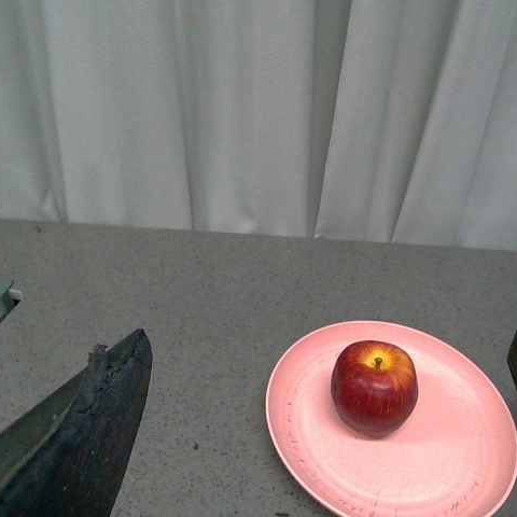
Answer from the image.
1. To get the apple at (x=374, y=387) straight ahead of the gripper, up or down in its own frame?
down
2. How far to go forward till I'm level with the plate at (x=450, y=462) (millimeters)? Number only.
158
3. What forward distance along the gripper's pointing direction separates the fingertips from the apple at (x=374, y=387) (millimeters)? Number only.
177
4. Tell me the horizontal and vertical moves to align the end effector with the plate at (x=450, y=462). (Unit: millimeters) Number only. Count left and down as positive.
[-135, 271]
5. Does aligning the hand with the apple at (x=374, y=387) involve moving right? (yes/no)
Yes.
